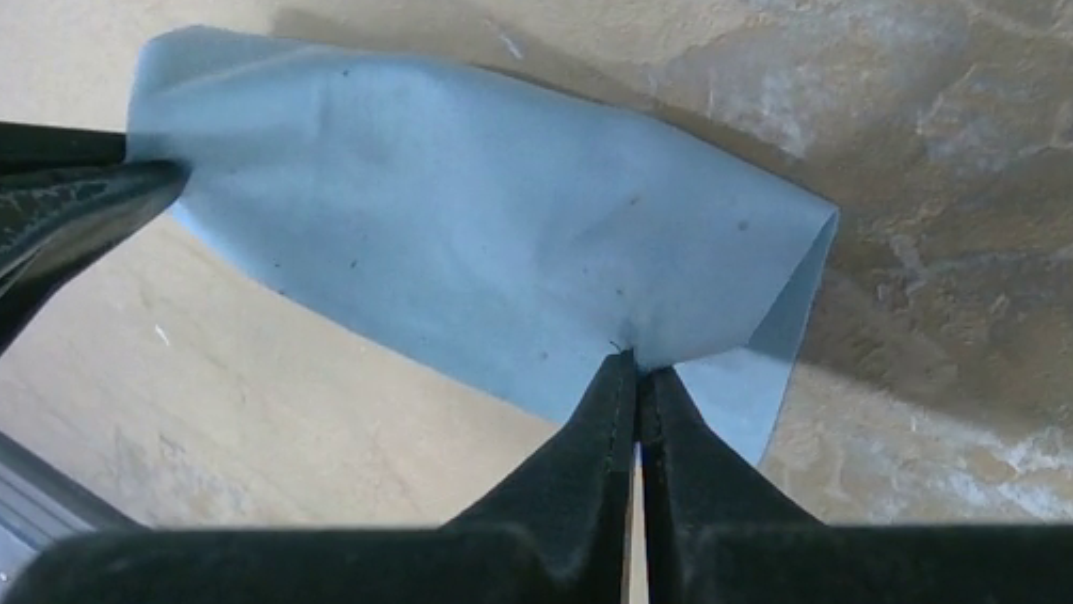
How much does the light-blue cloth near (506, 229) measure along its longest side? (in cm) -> Around 13.0 centimeters, longest side.
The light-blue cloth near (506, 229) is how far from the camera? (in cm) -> That's 14.8 centimeters.
